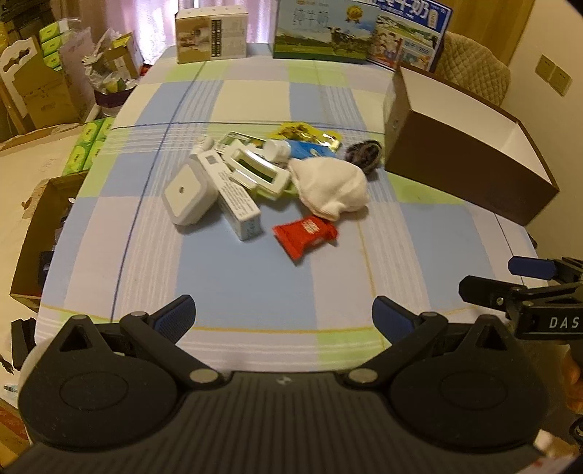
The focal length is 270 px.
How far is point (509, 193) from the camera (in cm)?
35.0
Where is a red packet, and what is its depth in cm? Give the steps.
Pixel: (305, 237)
Opposite edges: (281, 246), (328, 220)
Apparent size = √((328 - 281)² + (246 - 220)²) = 54 px
Real size ≈ 6.4 cm
Distance from the camera = focal length · real size / apparent size = 270 · 6.4 / 54 = 32.0 cm
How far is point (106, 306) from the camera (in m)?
0.25
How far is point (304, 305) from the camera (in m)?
0.28
